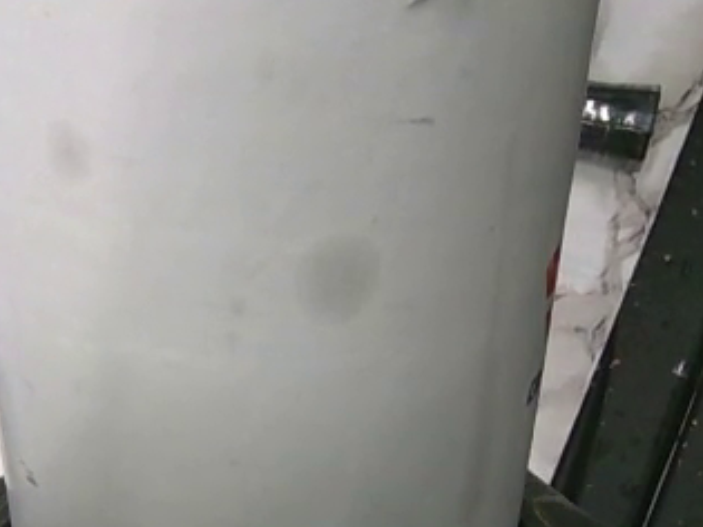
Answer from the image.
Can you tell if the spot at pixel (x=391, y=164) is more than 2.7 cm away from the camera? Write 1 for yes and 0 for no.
1
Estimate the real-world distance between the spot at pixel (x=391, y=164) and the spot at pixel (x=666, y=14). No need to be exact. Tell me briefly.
About 33 cm, straight-line.
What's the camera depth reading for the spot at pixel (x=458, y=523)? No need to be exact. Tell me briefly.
Roughly 8 cm from the viewpoint.
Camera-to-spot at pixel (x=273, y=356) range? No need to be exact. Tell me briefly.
7 cm.
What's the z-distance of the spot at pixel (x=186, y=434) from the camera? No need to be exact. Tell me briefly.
Roughly 7 cm.
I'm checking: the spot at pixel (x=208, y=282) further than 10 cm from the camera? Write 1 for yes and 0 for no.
0
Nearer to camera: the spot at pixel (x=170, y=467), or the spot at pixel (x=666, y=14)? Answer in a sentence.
The nearer one is the spot at pixel (x=170, y=467).
